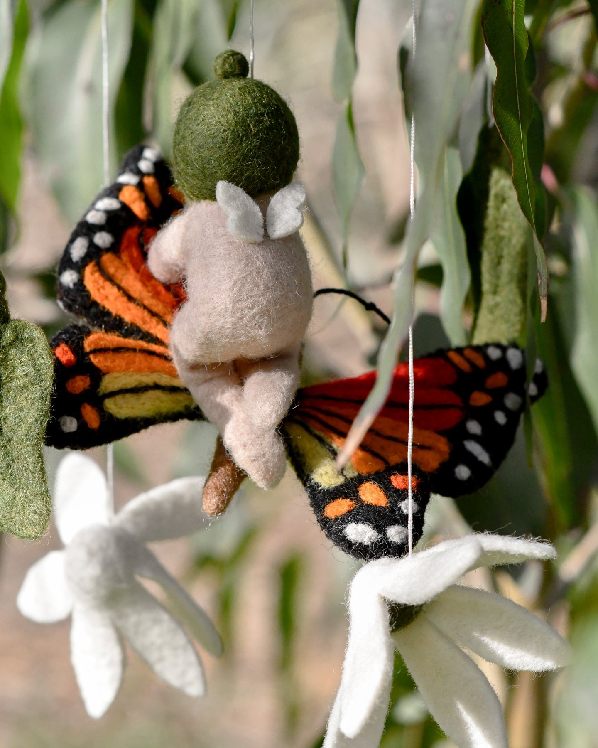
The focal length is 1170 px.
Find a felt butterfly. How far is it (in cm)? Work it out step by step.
Pixel: (319, 415)
Edge pixels: (57, 280), (491, 475)
Apparent span = √((491 − 57)² + (475 − 280)²) = 476 px
Real span ≈ 11.7 cm
Distance from the camera = focal length × real span ÷ apparent span = 1170 × 11.7 ÷ 476 = 28.8 cm
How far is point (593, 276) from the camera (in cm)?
39.1
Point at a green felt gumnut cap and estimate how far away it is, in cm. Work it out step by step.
Pixel: (233, 134)
Edge pixels: (214, 199), (243, 57)
Apparent span = √((243 − 214)² + (199 − 57)²) = 145 px
Real span ≈ 3.4 cm
Distance from the camera = focal length × real span ÷ apparent span = 1170 × 3.4 ÷ 145 = 27.4 cm
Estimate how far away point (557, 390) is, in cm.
41.9
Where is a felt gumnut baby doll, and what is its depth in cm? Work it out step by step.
Pixel: (238, 263)
Edge pixels: (229, 51), (258, 485)
Apparent span = √((258 − 229)² + (485 − 51)²) = 435 px
Real span ≈ 10.1 cm
Distance from the camera = focal length × real span ÷ apparent span = 1170 × 10.1 ÷ 435 = 27.2 cm
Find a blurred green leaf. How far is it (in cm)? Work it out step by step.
Pixel: (452, 251)
Edge pixels: (449, 148), (454, 344)
Apparent span = √((454 − 449)² + (344 − 148)²) = 196 px
Real span ≈ 5.6 cm
Distance from the camera = focal length × real span ÷ apparent span = 1170 × 5.6 ÷ 196 = 33.4 cm
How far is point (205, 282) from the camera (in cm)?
26.8
